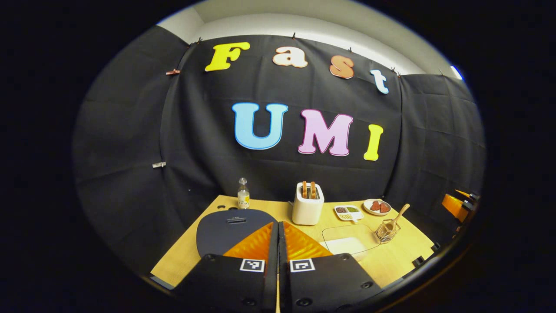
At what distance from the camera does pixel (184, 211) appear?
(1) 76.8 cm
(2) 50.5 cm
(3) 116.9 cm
(1) 76.8 cm
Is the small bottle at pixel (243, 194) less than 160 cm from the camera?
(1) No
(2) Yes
(2) Yes
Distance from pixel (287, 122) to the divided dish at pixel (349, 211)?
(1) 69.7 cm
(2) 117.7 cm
(1) 69.7 cm
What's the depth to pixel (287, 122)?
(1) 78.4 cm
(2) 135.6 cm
(1) 78.4 cm
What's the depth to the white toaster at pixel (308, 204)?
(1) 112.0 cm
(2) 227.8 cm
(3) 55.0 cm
(3) 55.0 cm
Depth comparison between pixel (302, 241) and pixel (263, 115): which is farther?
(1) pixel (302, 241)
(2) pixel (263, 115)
(2) pixel (263, 115)
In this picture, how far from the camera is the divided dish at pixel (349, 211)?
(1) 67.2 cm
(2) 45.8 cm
(1) 67.2 cm
